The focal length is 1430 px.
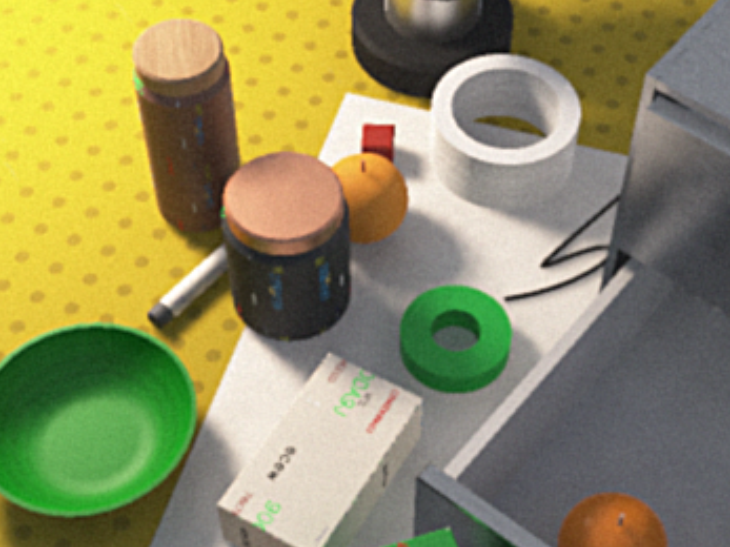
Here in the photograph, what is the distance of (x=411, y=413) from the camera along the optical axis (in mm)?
836

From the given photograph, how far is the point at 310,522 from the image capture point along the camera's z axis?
0.794 meters

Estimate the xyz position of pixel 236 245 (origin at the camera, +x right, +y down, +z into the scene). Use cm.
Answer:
(-7.6, -1.7, 85.5)

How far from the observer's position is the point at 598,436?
865 mm

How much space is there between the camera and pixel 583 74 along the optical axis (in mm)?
1060

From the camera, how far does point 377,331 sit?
3.029ft

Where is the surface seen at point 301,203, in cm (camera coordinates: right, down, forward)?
(-3.7, -4.2, 85.1)

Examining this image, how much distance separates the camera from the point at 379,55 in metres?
1.028

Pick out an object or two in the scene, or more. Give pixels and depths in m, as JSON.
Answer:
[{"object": "box", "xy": [320, 470], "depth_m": 0.814}]

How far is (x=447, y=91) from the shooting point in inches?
38.74

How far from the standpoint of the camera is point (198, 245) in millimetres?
967
